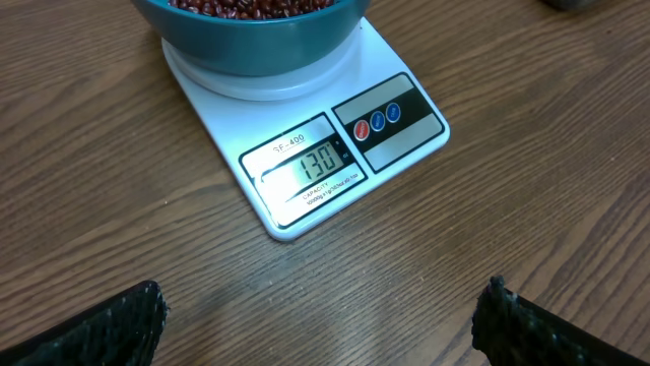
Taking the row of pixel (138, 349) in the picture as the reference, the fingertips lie above it.
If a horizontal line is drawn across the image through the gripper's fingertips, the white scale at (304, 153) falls above it.
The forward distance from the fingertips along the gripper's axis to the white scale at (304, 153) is 13.6 centimeters.
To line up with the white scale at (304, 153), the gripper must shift left.
